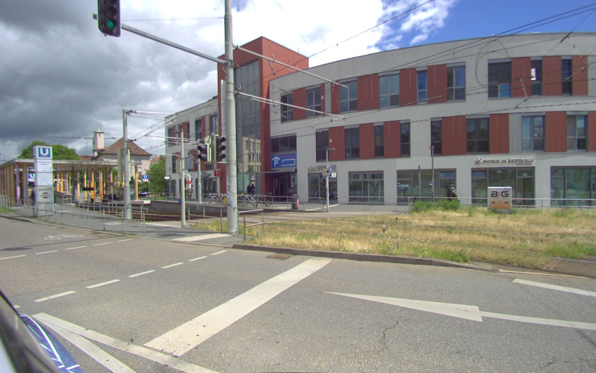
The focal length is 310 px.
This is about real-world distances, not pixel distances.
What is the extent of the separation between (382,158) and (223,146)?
18.2 m

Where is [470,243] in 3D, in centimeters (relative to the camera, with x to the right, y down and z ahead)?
(471, 149, 824)

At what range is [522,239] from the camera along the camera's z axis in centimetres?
833

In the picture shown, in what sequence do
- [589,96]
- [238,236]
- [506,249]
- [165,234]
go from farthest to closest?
[589,96], [165,234], [238,236], [506,249]

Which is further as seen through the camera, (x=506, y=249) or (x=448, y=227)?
(x=448, y=227)

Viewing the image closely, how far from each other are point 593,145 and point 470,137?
838 cm

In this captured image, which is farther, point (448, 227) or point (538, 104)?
point (538, 104)

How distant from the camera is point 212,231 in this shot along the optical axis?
37.6 ft

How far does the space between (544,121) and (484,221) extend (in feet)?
52.6

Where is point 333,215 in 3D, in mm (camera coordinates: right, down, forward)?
(2331, 1707, 17970)

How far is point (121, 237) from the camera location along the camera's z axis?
1059cm

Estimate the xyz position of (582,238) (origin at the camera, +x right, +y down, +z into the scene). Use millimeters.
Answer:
(7850, 1390, 8398)

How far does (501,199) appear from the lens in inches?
667

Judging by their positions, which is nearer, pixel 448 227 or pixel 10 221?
pixel 448 227

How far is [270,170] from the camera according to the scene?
31.9 meters

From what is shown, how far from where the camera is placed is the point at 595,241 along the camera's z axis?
7879 millimetres

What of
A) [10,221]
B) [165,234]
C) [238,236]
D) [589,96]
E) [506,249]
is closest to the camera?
[506,249]

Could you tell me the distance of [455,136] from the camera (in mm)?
23677

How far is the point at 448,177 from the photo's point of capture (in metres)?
24.0

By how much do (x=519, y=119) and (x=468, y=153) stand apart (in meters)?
4.15

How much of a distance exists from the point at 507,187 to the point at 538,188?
852cm

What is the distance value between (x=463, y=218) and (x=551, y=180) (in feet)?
44.9

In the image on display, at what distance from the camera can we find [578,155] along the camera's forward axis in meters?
22.4
